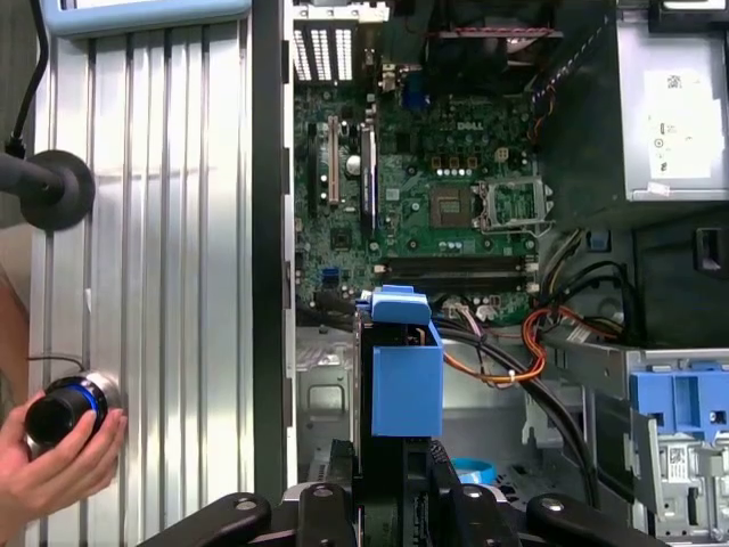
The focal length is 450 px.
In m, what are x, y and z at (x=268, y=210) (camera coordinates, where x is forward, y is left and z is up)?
(0.293, 0.063, 0.044)

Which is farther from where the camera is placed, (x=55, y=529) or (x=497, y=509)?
(x=55, y=529)

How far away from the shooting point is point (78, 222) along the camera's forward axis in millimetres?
462

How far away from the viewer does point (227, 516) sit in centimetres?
9.8

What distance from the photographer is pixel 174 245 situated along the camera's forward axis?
0.46 m

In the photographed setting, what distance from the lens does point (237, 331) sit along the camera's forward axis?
17.99 inches

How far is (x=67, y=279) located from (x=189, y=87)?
0.775ft

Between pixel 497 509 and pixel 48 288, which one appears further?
pixel 48 288

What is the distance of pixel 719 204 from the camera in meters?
0.33

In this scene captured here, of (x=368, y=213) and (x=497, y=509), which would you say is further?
(x=368, y=213)

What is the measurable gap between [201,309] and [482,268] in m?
0.29

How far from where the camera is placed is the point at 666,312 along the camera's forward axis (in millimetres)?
415

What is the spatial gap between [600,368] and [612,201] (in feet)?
0.41

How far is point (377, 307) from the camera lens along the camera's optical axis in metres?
0.13

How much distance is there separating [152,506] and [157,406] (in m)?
0.10

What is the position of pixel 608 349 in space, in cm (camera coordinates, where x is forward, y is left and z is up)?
(32.0, -17.5, -5.0)

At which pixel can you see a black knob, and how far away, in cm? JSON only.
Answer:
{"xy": [63, 414], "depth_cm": 40.3}

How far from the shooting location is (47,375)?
0.45 meters
